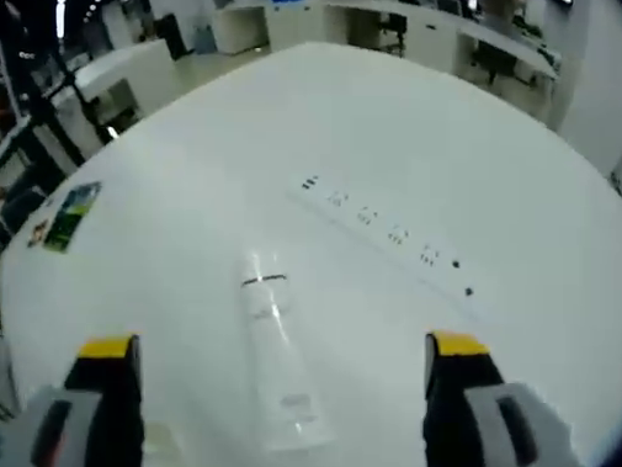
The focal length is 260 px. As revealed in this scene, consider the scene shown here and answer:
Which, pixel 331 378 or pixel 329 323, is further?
pixel 329 323

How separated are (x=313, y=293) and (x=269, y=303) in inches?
1.67

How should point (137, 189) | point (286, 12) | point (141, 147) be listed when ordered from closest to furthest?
point (137, 189)
point (141, 147)
point (286, 12)

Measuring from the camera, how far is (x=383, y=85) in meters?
0.48

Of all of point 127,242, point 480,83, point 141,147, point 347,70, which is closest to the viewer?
point 127,242

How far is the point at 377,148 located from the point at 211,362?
0.34 meters

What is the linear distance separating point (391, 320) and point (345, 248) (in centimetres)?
8.8

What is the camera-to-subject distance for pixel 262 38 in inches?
110.26

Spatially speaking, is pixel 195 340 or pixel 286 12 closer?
pixel 195 340

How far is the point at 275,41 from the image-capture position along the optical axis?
7.142 ft

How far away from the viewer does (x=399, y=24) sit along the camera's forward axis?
2056 millimetres

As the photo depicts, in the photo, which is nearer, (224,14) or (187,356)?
(187,356)

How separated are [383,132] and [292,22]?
7.928 feet

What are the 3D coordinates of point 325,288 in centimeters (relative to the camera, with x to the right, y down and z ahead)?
(1.4, 5.2, 24.1)

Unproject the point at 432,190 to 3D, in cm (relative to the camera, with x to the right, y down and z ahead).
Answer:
(15.8, -5.4, 30.3)

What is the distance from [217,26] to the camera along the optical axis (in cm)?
240.4

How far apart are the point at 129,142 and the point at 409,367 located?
617 mm

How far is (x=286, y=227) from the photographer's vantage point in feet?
0.93

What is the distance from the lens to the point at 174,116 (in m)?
0.47

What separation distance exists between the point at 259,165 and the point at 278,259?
0.496 ft

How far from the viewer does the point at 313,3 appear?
1.59 metres

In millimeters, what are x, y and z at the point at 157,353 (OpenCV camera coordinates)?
(-149, 122, 203)

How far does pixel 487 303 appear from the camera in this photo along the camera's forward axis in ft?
0.71
